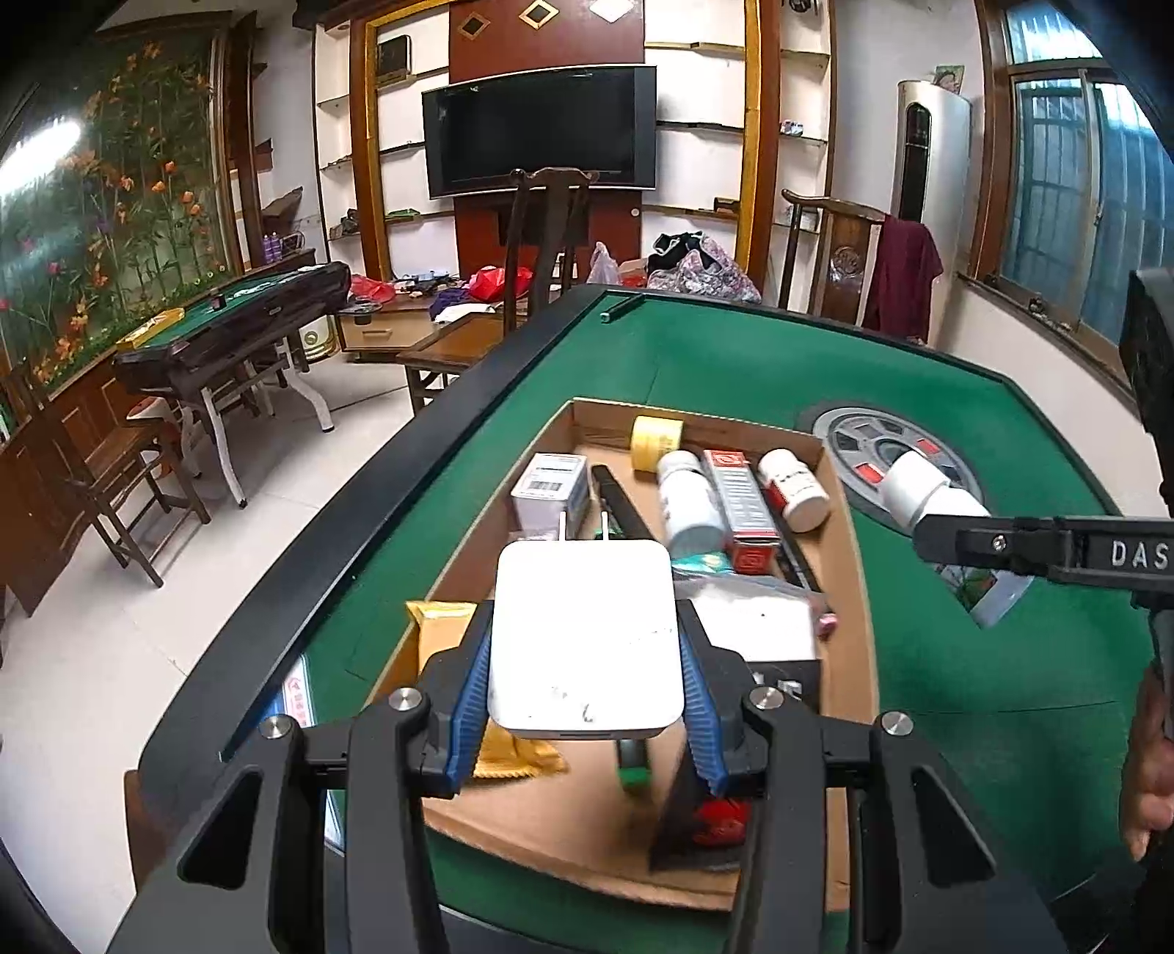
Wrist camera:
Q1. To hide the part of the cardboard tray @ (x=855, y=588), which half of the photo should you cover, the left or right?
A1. right

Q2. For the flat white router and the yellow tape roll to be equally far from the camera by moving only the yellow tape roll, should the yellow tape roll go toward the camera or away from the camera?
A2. toward the camera

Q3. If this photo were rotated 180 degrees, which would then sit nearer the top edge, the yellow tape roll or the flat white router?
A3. the flat white router

